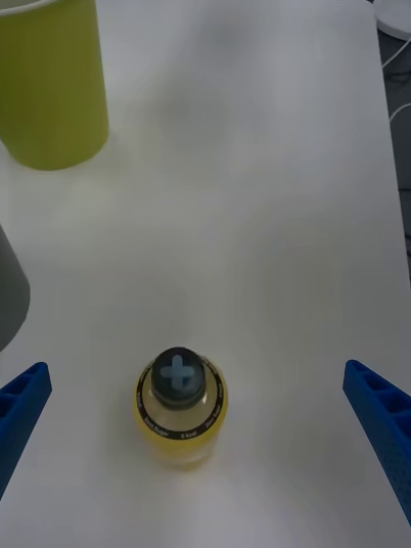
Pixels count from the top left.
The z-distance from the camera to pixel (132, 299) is 47.1 cm.
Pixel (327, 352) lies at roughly 44.3 cm from the camera.
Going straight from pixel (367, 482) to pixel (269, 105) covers 54.9 cm.
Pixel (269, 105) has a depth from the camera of 65.6 cm.
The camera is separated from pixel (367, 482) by 38.0 cm.
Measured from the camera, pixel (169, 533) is 35.7 cm away.
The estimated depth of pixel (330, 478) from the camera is 38.0 cm.
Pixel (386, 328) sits 45.7 cm from the camera.
